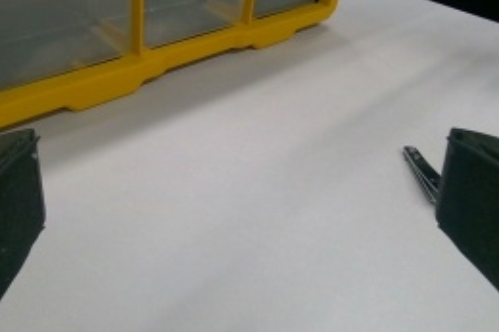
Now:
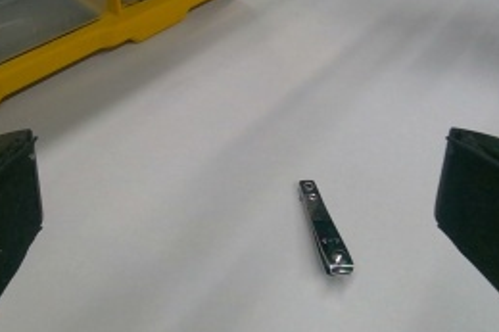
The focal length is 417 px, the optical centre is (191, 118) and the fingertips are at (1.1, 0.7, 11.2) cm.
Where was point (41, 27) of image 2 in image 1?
[189, 26]
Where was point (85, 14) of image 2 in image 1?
[222, 21]
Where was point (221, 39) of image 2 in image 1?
[322, 54]
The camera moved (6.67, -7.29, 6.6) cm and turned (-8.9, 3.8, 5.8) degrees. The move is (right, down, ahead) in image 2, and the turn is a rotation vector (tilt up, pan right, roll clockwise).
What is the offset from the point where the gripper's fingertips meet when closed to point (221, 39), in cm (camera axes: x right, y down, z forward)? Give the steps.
Same point in image 1: (322, 54)
Lens distortion: small
With the camera's turn undone = (322, 54) rotated by (8.9, -3.8, -5.8) degrees = (286, -25)
Disparity in x = 286 − 221 = 65 px
Pixels from centre = 286 − 191 = 95 px
Depth = (focal length × move right − pixels from centre × move ahead) ÷ disparity = (417 × 6.67 − 95 × 6.6) ÷ 65 = (2781.39 − 627) ÷ 65 = 2154.39 ÷ 65 = 33.1 cm
Right of the camera = (x − centre x) × depth ÷ focal length = (221 − 191) × 33.1 ÷ 417 = 2.4 cm
Down from the camera = (y − centre y) × depth ÷ focal length = (39 − 118) × 33.1 ÷ 417 = -6.3 cm
Offset = (right, down, depth) − fingertips = (2.4, -6.3, 33.1) − (1.1, 0.7, 11.2) = (1.3, -7.0, 21.9) cm
Is that point where the fingertips would close? no
